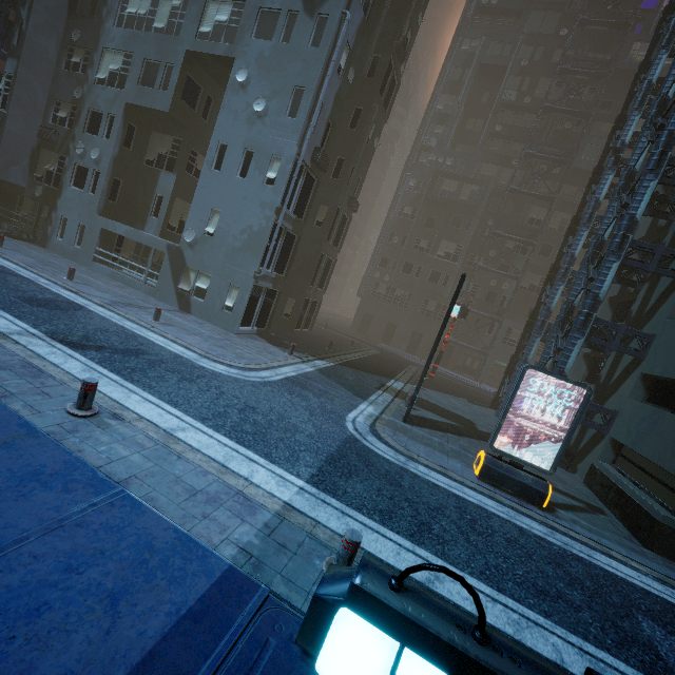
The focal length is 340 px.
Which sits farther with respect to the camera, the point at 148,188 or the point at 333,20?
the point at 148,188

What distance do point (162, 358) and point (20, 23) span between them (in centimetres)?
2267

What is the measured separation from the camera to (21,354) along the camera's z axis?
22.8 ft

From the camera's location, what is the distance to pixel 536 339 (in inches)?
727

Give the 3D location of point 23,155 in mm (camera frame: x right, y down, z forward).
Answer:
(-18013, -10444, 19375)

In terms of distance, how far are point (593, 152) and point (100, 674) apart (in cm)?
4263

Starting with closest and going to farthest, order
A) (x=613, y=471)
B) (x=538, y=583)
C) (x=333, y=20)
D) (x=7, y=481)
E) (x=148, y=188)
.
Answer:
(x=7, y=481) → (x=538, y=583) → (x=613, y=471) → (x=333, y=20) → (x=148, y=188)

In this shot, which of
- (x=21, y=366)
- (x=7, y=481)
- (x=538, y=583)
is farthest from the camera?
(x=21, y=366)

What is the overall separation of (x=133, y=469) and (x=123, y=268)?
1620cm

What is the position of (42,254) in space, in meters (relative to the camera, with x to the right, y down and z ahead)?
(-15.34, -4.31, 17.56)

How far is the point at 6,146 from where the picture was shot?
732 inches

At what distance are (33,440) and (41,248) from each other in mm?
23562

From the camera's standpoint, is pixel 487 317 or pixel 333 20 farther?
pixel 487 317

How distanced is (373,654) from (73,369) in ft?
27.2

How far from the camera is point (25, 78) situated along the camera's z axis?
60.0 feet

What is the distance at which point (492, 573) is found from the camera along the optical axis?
5598mm

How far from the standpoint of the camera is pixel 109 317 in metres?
11.5

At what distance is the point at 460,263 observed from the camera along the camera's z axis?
34.5m

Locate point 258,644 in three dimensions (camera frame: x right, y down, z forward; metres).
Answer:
(-0.31, 1.23, 1.35)

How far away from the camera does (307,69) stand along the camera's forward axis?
14.4 metres

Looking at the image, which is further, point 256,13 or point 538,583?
point 256,13

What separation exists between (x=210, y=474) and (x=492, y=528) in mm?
5754

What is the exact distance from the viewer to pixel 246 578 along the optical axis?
1.61 meters
